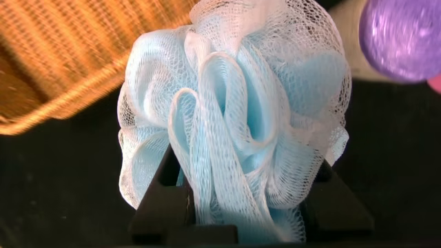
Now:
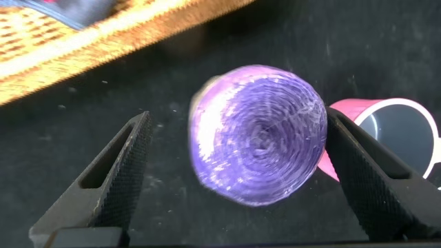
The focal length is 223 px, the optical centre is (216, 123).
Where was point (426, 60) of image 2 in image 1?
out of view
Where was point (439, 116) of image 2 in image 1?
out of view
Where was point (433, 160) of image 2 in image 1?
out of view
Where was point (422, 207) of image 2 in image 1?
on the gripper
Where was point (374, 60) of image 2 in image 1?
out of view
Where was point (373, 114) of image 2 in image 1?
out of view
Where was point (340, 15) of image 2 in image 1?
out of view
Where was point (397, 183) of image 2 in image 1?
on the gripper
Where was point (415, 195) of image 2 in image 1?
on the gripper
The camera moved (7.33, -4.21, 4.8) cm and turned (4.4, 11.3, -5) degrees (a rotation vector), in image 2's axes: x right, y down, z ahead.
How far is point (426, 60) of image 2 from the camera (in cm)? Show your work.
Match in image 1: out of view, so can't triangulate
Estimated depth ≈ 22.5 cm
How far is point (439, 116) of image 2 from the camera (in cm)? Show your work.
Match in image 1: out of view, so can't triangulate
Estimated depth ≈ 23.9 cm
